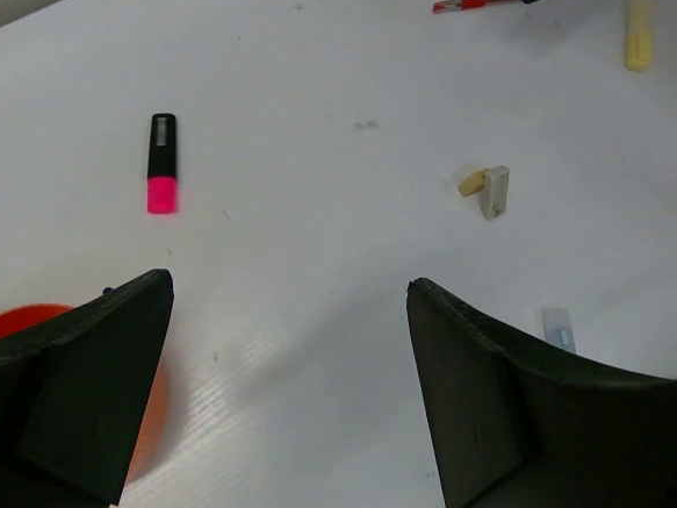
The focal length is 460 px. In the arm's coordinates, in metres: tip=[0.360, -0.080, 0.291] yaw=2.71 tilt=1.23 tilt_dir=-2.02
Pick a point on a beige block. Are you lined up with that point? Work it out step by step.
Beige block: at (489, 190)
Going straight down, the gripper lands at: (279, 355)
Gap right in the picture ≈ 0.196 m
Gap up in the picture ≈ 0.154 m
Picture right, in the arm's axes = (cos(yaw), sin(yaw)) = (cos(2.71), sin(2.71)) = (-0.908, 0.418)
Picture up, in the arm's axes = (-sin(yaw), cos(yaw)) = (-0.418, -0.908)
Move = gap right × picture right + gap up × picture up = 0.196 × (-0.908, 0.418) + 0.154 × (-0.418, -0.908) = (-0.242, -0.058) m
New position = tip + move = (0.360, -0.080) + (-0.242, -0.058) = (0.118, -0.138) m
Distance to move = √((-0.242)² + (-0.058)²) = 0.249 m
Lined up (within 0.02 m)? 0.249 ≥ 0.02, so no
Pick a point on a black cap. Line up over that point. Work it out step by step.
Black cap: at (163, 163)
Going straight down, the gripper lands at: (279, 355)
Gap right in the picture ≈ -0.118 m
Gap up in the picture ≈ 0.176 m
Picture right, in the arm's axes = (cos(yaw), sin(yaw)) = (cos(2.71), sin(2.71)) = (-0.908, 0.418)
Picture up, in the arm's axes = (-sin(yaw), cos(yaw)) = (-0.418, -0.908)
Move = gap right × picture right + gap up × picture up = -0.118 × (-0.908, 0.418) + 0.176 × (-0.418, -0.908) = (0.034, -0.209) m
New position = tip + move = (0.360, -0.080) + (0.034, -0.209) = (0.394, -0.289) m
Distance to move = √(0.034² + (-0.209)²) = 0.212 m
Lined up already (within 0.02 m)? 0.212 ≥ 0.02, so no
